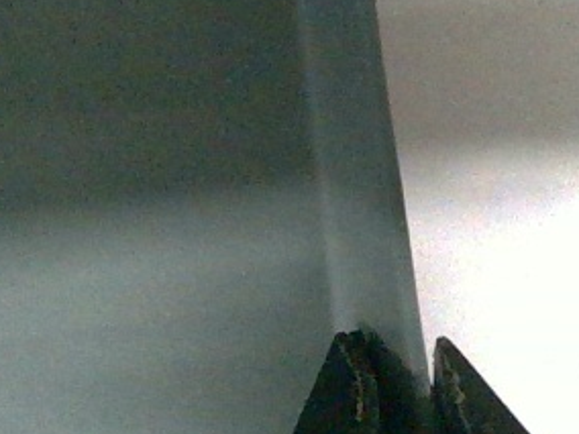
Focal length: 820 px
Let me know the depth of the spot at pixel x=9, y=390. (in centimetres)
11
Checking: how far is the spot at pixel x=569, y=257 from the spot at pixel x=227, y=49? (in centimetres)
6
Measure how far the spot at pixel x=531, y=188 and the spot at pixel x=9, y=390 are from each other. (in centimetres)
7
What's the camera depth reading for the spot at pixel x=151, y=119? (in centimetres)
12
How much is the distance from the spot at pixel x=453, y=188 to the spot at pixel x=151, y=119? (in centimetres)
4
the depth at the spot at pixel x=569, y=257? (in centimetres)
11
